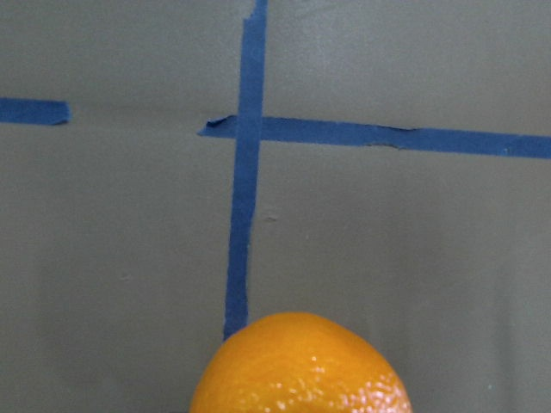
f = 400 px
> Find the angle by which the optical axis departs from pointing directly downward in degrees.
About 4 deg
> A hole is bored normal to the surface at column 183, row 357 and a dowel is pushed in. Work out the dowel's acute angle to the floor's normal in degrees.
About 0 deg
